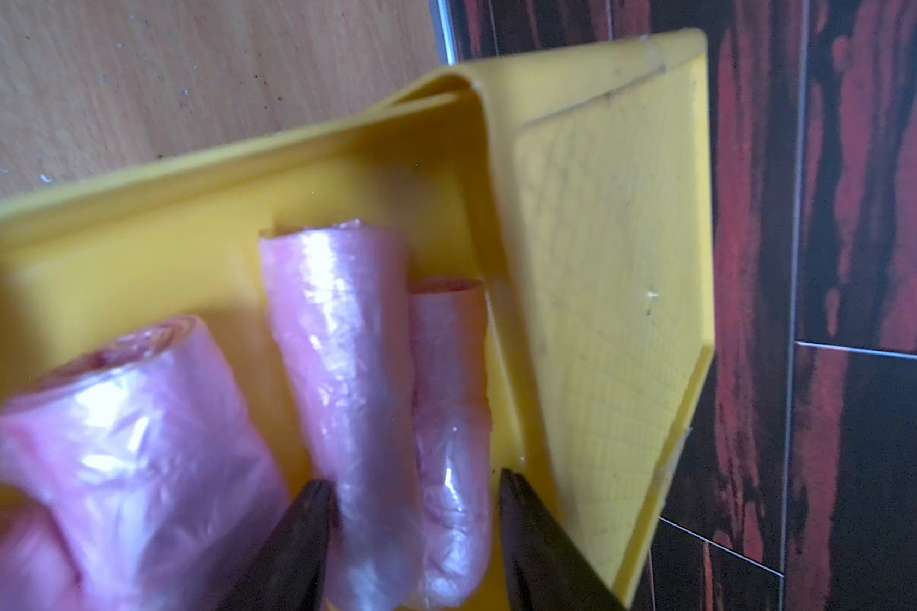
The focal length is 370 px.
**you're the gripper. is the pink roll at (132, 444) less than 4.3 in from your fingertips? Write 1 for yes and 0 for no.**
1

